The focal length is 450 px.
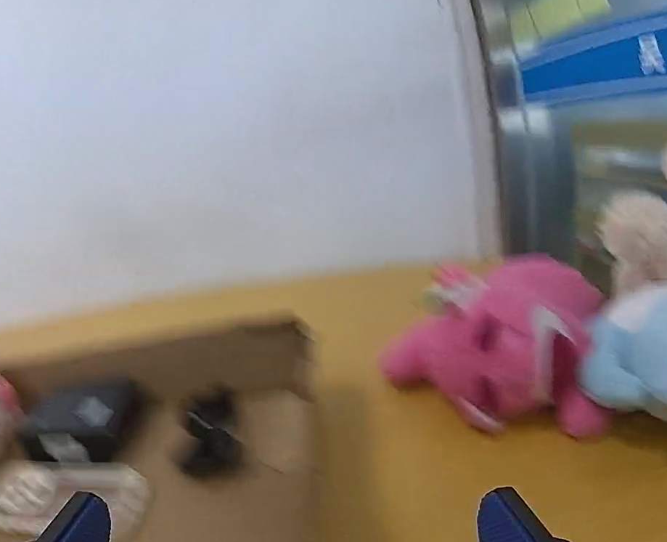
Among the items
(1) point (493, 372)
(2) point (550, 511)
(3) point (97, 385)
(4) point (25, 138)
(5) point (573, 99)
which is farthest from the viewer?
(4) point (25, 138)

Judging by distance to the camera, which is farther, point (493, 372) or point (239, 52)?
point (239, 52)

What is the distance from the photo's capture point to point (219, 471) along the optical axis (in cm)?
32.3

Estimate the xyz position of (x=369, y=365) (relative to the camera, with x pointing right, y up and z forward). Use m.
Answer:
(0.042, -0.107, 0.504)

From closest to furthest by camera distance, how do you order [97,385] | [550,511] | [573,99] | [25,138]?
[550,511]
[97,385]
[573,99]
[25,138]

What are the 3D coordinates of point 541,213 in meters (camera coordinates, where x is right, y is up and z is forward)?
(0.440, 0.139, 0.881)

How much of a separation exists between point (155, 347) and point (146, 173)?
53.4 centimetres

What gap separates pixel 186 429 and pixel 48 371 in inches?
9.63

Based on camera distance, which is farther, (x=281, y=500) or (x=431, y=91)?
(x=431, y=91)

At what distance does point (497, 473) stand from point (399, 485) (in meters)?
0.077

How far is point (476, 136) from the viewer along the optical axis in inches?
35.23

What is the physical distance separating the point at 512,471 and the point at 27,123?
3.569ft

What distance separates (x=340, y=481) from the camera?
0.313m

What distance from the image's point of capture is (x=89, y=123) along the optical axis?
826mm

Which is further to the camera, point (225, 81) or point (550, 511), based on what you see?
point (225, 81)

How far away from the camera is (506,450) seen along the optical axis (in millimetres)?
326

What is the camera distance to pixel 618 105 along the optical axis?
558 mm

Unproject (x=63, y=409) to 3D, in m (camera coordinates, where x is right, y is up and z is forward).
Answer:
(-0.263, -0.125, 0.364)

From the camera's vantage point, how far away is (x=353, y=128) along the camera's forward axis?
0.878 meters

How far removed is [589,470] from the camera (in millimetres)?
282

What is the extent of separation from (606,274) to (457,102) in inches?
17.76

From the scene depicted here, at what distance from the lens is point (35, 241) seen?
34.31 inches

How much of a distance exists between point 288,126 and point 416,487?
0.741m
